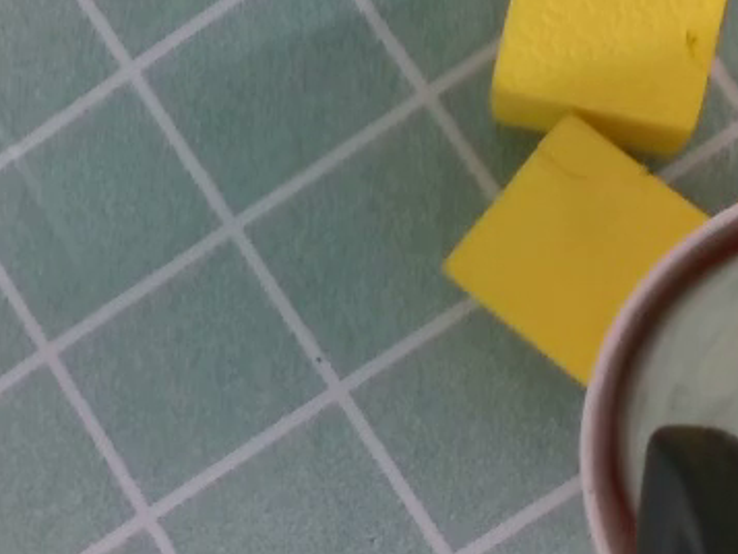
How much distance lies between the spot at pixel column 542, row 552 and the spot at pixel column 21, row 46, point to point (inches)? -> Roughly 6.4 inches.
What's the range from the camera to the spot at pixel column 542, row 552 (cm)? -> Estimated at 26.7 centimetres.
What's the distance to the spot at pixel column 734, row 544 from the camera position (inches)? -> I'd estimate 3.7 inches.
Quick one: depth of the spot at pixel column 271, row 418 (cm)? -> 27.5 centimetres.
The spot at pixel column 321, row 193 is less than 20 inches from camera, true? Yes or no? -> yes
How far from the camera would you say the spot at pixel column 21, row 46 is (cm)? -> It's about 28.7 centimetres away.
